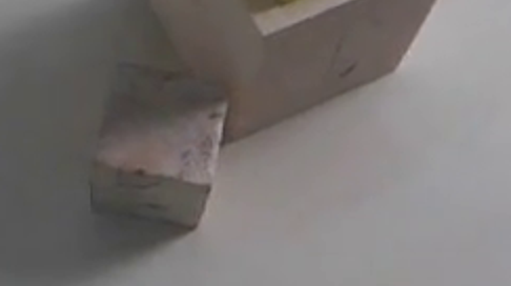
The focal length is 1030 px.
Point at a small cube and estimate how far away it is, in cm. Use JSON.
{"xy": [162, 129], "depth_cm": 34.1}
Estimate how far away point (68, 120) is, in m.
0.378
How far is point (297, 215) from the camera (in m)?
0.381
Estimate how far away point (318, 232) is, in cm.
38.0
